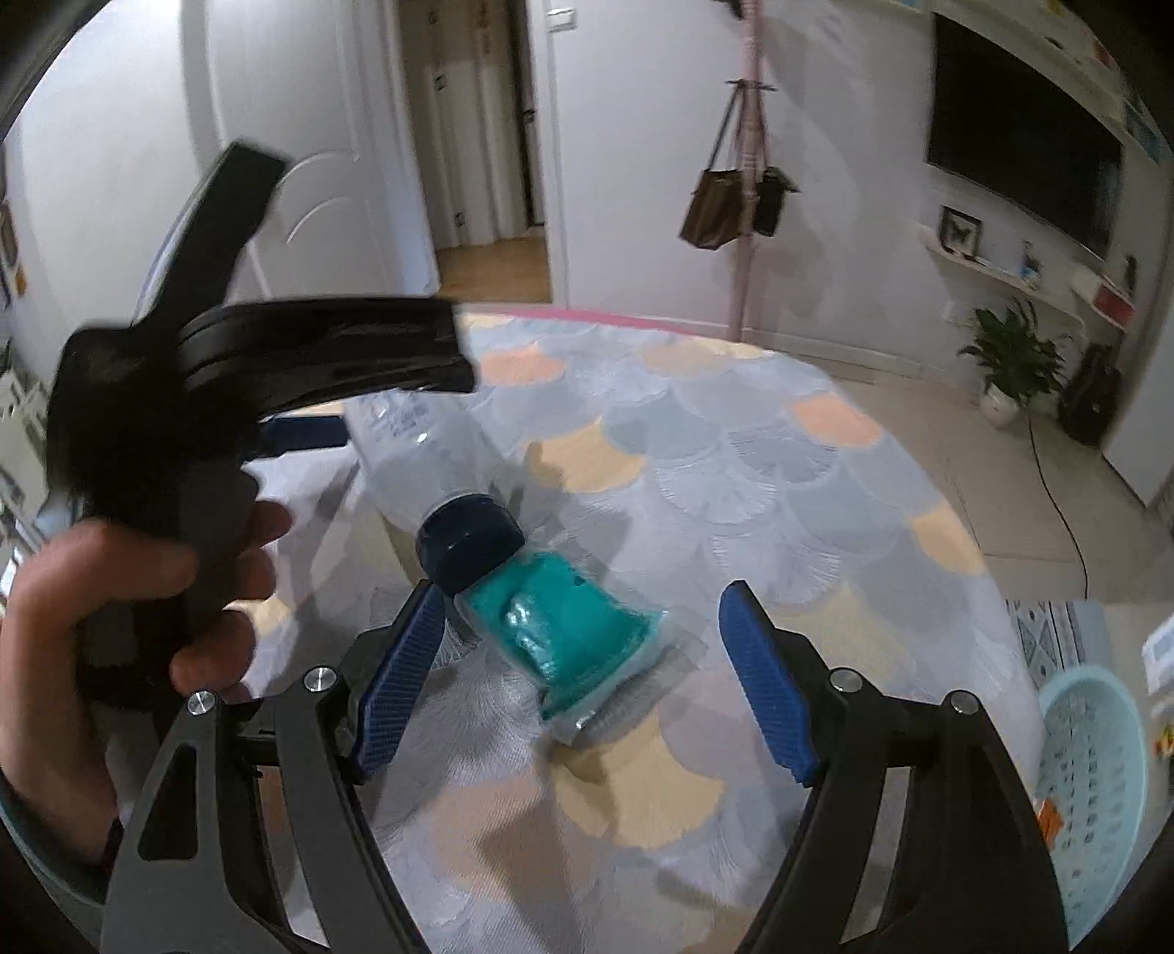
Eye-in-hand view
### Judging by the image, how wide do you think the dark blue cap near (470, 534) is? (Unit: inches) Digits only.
1.4

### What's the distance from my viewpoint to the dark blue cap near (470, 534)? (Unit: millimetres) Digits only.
147

